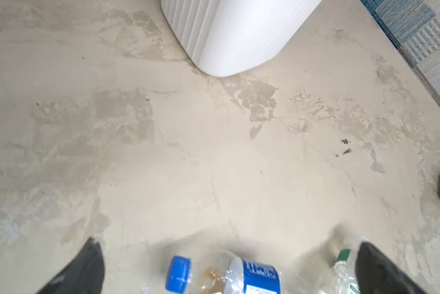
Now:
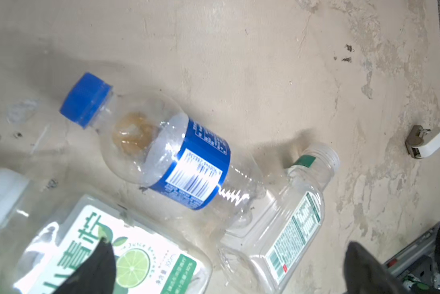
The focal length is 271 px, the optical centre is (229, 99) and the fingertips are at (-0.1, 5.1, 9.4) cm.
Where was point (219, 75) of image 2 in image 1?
[253, 214]
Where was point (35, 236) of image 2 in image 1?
out of view
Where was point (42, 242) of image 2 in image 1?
out of view
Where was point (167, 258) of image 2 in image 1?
out of view
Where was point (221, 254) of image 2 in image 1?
out of view
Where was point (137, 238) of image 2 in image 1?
out of view
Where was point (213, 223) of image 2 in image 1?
out of view
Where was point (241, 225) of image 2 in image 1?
out of view
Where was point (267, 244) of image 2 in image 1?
out of view
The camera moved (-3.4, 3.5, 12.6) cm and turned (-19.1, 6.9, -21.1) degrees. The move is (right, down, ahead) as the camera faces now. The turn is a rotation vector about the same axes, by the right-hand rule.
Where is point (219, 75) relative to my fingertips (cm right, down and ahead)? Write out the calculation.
In image 1: (253, 214)
Lens distortion: small, but non-square pixels can throw off triangulation
Depth ~ 26.7 cm
Right of the camera ~ -1.1 cm
Down from the camera ~ -2.2 cm
Offset = (right, down, depth) - fingertips = (-1.1, -2.2, 26.7) - (-0.1, 5.1, 9.4) = (-1.0, -7.3, 17.3) cm
Between the fingers? no
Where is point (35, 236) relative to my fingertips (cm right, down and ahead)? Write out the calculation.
In image 1: out of view, so can't triangulate
Depth ~ 14.7 cm
Right of the camera ~ -10.6 cm
Down from the camera ~ 7.0 cm
Offset = (right, down, depth) - fingertips = (-10.6, 7.0, 14.7) - (-0.1, 5.1, 9.4) = (-10.5, 1.9, 5.3) cm
Between the fingers? no
